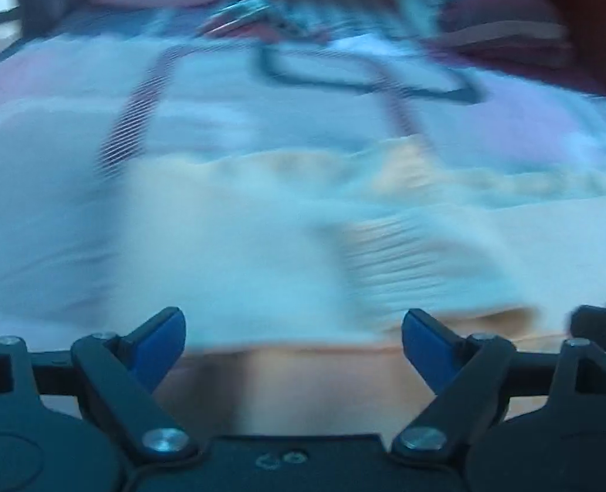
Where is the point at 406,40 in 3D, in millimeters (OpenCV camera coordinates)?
(338, -658, 1277)

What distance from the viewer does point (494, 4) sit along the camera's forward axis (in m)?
1.151

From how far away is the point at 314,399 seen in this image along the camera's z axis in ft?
0.591

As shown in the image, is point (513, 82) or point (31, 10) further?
point (31, 10)

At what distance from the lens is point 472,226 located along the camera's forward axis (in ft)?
0.882

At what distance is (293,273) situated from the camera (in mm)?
231

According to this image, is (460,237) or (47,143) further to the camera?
(47,143)

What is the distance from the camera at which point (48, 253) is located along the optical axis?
22.4 centimetres

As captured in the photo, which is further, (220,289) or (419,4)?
(419,4)

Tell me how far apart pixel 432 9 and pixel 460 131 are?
1190mm

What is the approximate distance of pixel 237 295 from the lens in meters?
0.214

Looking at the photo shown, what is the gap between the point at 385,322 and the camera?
0.694 ft

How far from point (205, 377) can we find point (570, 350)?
14.7 centimetres

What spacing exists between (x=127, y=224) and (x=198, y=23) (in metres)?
1.248

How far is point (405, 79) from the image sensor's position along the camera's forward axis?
431 mm

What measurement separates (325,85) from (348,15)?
3.980 ft

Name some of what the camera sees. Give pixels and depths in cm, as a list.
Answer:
- bed (14,142): 28.9 cm

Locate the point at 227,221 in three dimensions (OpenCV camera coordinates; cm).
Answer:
(-4.4, -1.4, 25.3)
